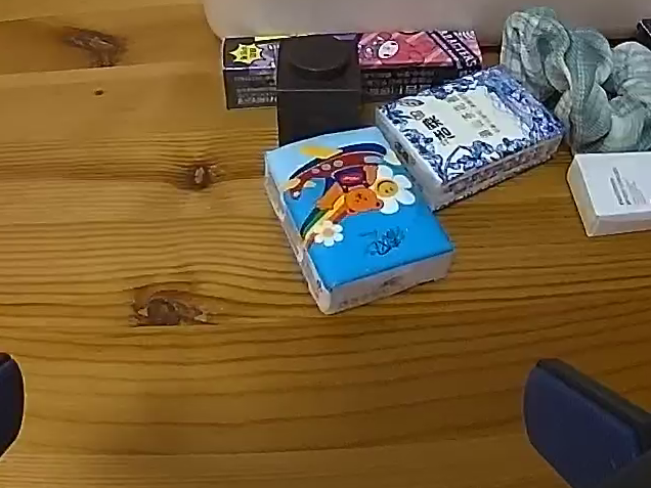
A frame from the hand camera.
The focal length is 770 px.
Looking from the camera, where would a wedge on the blue-and-white tissue pack at 469,134 stop it from drifting sideways into the black cube at 319,89, right or left? left
As a shutter curtain closes across the frame starting from the right, which is hidden last, the blue-and-white tissue pack at 469,134 or the black cube at 319,89? the black cube
With image rows numbered from the top starting at zero, is the row number of the blue cartoon tissue pack at 358,222 larger than that of the black cube at 319,89? yes
